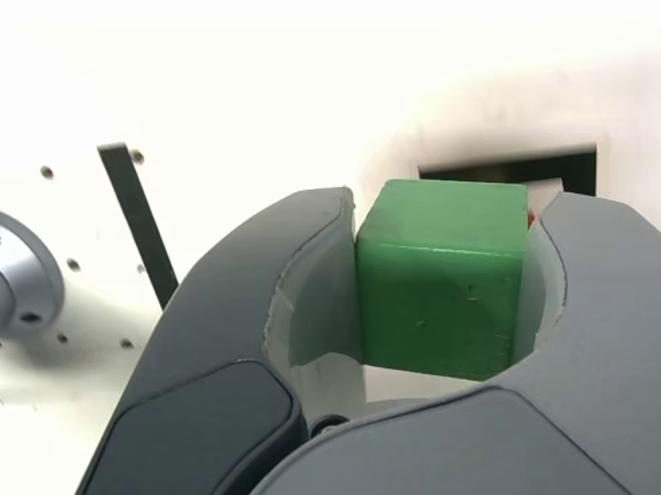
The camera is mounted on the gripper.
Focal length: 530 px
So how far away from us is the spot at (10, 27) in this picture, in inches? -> It's roughly 11.7 in from the lens.
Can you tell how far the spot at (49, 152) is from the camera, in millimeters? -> I'd say 331 mm.
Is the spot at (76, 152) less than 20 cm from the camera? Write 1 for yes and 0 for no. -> 0
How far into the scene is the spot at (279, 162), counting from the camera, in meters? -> About 0.312 m from the camera.
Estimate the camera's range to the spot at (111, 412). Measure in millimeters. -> Estimated at 432 mm.
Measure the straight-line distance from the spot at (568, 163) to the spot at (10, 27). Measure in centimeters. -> Looks like 32.1 cm.
